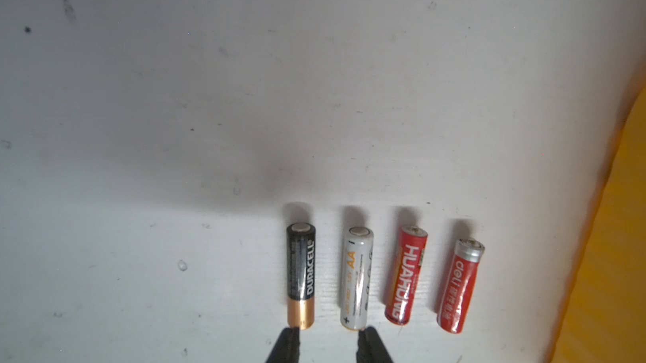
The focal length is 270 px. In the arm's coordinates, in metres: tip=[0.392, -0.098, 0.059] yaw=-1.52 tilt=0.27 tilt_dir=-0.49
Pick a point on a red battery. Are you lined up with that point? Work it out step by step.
Red battery: at (412, 238)
Where the gripper would land: (318, 270)
Gap right in the picture ≈ 0.043 m
Gap up in the picture ≈ 0.020 m
Picture right, in the arm's axes = (cos(yaw), sin(yaw)) = (cos(-1.52), sin(-1.52)) = (0.051, -0.999)
Picture up, in the arm's axes = (-sin(yaw), cos(yaw)) = (0.999, 0.051)
Move = gap right × picture right + gap up × picture up = 0.043 × (0.051, -0.999) + 0.020 × (0.999, 0.051) = (0.022, -0.042) m
Target = tip + move = (0.392, -0.098) + (0.022, -0.042) = (0.414, -0.140) m
Length of the move = √(0.022² + (-0.042)²) = 0.047 m
Lined up (within 0.02 m)? 0.047 ≥ 0.02, so no
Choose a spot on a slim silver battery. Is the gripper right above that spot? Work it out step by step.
Slim silver battery: at (359, 237)
Where the gripper would land: (318, 270)
Gap right in the picture ≈ 0.018 m
Gap up in the picture ≈ 0.021 m
Picture right, in the arm's axes = (cos(yaw), sin(yaw)) = (cos(-1.52), sin(-1.52)) = (0.051, -0.999)
Picture up, in the arm's axes = (-sin(yaw), cos(yaw)) = (0.999, 0.051)
Move = gap right × picture right + gap up × picture up = 0.018 × (0.051, -0.999) + 0.021 × (0.999, 0.051) = (0.022, -0.017) m
Target = tip + move = (0.392, -0.098) + (0.022, -0.017) = (0.414, -0.115) m
Length of the move = √(0.022² + (-0.017)²) = 0.028 m
Lined up (within 0.02 m)? 0.028 ≥ 0.02, so no
